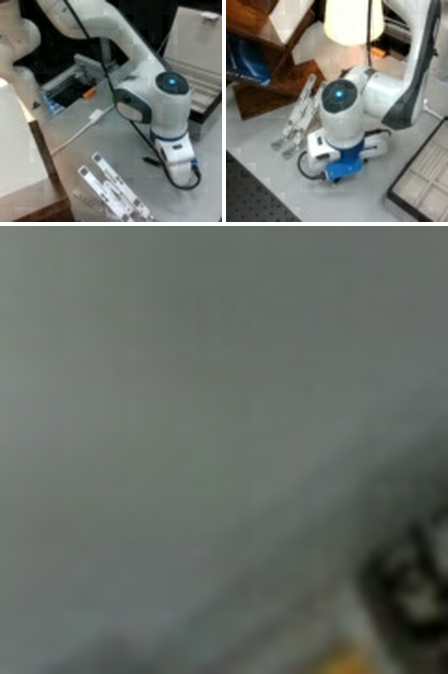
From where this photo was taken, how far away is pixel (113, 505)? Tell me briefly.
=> The z-distance from the camera to pixel (113, 505) is 2.6 inches.
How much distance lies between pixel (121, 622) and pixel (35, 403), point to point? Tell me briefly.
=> From pixel (121, 622) to pixel (35, 403) it is 0.6 inches.
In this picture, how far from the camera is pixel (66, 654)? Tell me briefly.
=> Pixel (66, 654) sits 2.7 inches from the camera.
